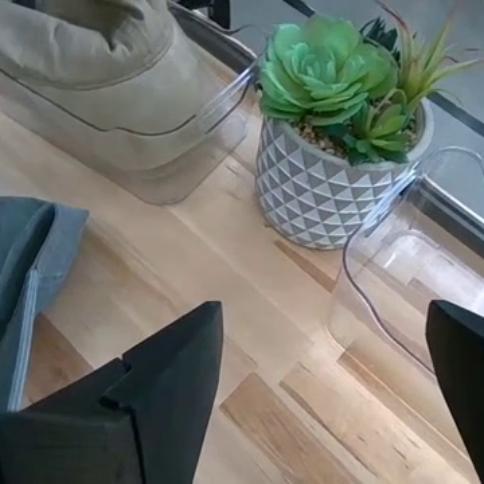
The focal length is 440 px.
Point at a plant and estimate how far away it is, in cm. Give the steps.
Location: (330, 71)
Opposite edges: (265, 60), (395, 85)
Apparent span = √((395 - 265)² + (85 - 60)²) = 132 px
Physical span ≈ 9.2 cm
Depth = focal length × physical span / apparent span = 440 × 9.2 / 132 = 30.7 cm
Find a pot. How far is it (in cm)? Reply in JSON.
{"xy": [320, 194], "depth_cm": 33.4}
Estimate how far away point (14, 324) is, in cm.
28.1
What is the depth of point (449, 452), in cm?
33.9
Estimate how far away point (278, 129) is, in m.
0.319
